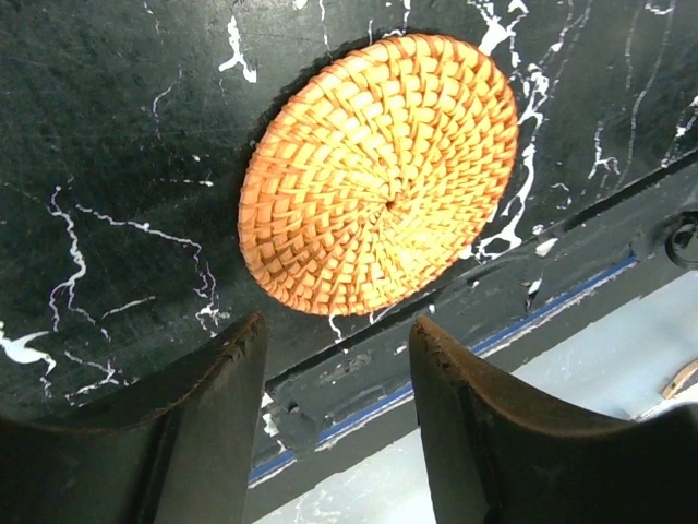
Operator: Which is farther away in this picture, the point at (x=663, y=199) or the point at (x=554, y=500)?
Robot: It's the point at (x=663, y=199).
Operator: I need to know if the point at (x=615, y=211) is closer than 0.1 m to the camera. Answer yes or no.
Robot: No.
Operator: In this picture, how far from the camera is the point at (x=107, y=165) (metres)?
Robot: It's about 0.118 m away.
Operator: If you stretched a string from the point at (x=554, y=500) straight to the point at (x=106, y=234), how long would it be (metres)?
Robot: roughly 0.122 m
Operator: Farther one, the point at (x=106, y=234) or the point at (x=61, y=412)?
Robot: It would be the point at (x=61, y=412).
